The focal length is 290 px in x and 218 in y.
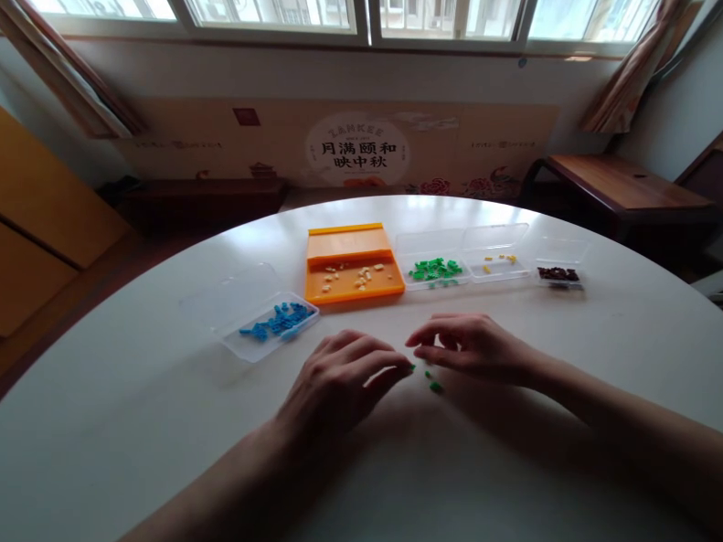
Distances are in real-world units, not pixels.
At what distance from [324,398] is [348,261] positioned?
257 mm

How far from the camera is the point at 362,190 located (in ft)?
6.167

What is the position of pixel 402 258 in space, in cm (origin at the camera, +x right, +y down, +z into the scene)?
(6.5, -2.7, 45.1)

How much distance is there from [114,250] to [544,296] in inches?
73.70

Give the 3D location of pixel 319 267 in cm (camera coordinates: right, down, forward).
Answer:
(-5.8, -0.8, 45.1)

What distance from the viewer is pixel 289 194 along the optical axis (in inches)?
73.42

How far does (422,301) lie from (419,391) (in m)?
0.142

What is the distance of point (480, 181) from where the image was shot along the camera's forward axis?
6.010 ft

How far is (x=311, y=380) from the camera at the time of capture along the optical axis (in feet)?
0.824

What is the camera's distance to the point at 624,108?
1270mm

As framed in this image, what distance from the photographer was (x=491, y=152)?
160.5 cm

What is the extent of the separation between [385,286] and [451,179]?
1717 mm

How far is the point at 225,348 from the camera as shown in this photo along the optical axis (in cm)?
36.0

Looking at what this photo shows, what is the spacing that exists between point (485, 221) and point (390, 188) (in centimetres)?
111.4

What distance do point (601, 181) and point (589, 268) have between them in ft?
4.289

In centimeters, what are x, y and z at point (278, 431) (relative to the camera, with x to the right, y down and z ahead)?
(-5.8, 15.5, 24.4)

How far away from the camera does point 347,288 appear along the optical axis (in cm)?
41.3

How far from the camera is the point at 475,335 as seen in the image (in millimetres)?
248
